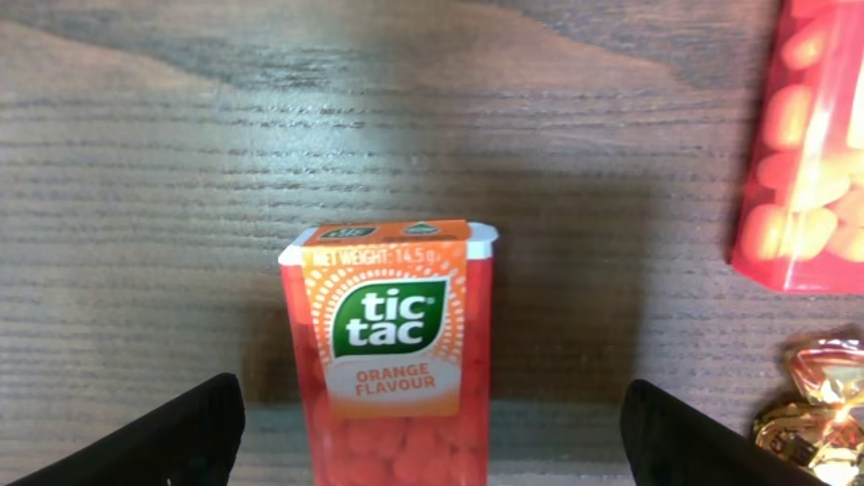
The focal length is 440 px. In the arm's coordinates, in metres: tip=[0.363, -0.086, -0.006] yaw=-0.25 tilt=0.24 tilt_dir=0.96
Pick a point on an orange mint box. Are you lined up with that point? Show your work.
Orange mint box: at (392, 344)
Where the gripper would land: (424, 406)
Error right in the picture ≈ -0.006 m
Error up in the picture ≈ 0.021 m
Picture right, in the arm's axes = (cos(yaw), sin(yaw)) = (cos(-0.25), sin(-0.25)) = (0.969, -0.247)
Picture up, in the arm's axes = (-sin(yaw), cos(yaw)) = (0.247, 0.969)
Move = error right × picture right + error up × picture up = -0.006 × (0.969, -0.247) + 0.021 × (0.247, 0.969) = (-0.001, 0.022) m
Target = tip + move = (0.363, -0.086) + (-0.001, 0.022) = (0.362, -0.064) m
Distance to move = √((-0.001)² + 0.022²) = 0.022 m
Lined up (within 0.02 m)? 0.022 ≥ 0.02, so no
